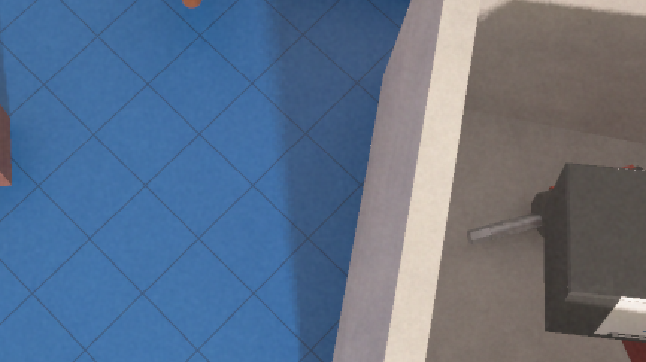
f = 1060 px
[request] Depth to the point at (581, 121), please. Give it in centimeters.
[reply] 53.1 cm
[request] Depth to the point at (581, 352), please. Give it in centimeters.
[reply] 51.9 cm
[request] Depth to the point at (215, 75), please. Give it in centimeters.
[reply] 54.2 cm
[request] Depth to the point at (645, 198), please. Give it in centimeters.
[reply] 34.7 cm
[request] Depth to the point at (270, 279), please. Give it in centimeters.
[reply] 51.9 cm
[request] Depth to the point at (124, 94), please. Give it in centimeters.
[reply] 53.6 cm
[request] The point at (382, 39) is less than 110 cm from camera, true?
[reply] yes
